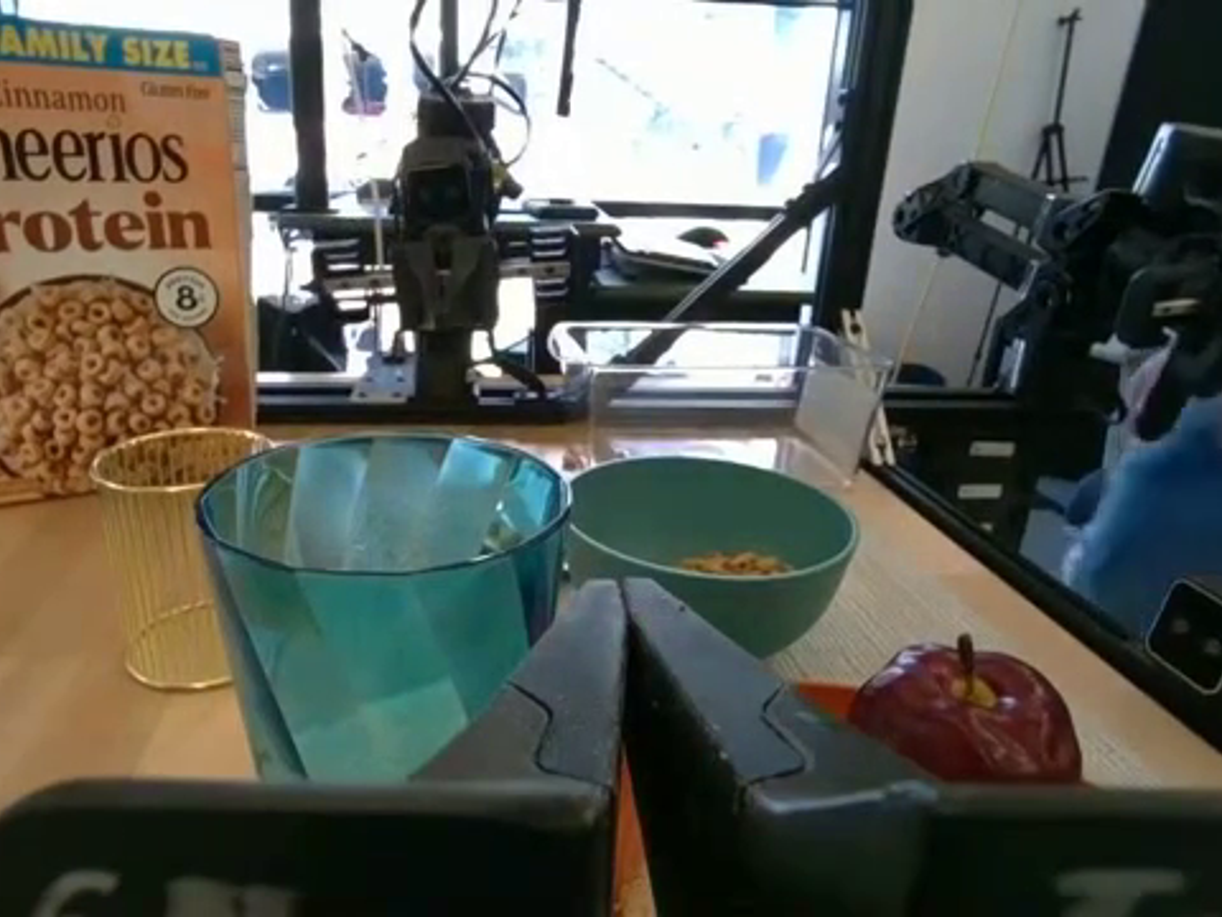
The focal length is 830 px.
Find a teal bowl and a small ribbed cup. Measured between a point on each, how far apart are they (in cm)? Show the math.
Teal bowl: pixel (668, 508), depth ≈ 50.6 cm
Small ribbed cup: pixel (154, 469), depth ≈ 40.2 cm
Offset across the image ≈ 26.9 cm
Depth offset = 50.6 − 40.2 = 10.4 cm
Distance = √(offset across the image² + depth offset²) = √(26.9² + 10.4²) = 28.8 cm
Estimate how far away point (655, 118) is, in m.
3.552
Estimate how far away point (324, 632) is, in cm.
15.6
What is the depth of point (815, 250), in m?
0.809
